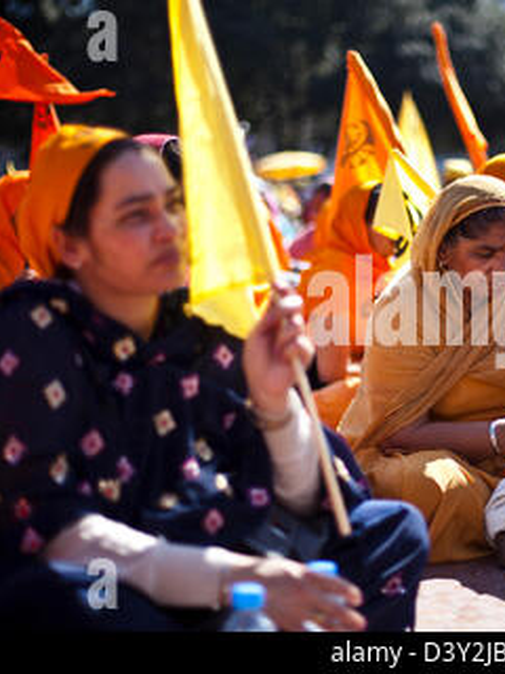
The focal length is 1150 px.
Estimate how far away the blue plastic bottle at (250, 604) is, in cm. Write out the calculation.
Edge pixels: (222, 627), (277, 627)
Physical size ≈ 11.3 cm
Size in the image = 277 - 222 = 55 px
Depth = focal length · physical size / size in the image = 1150 · 11.3 / 55 = 236.3 cm
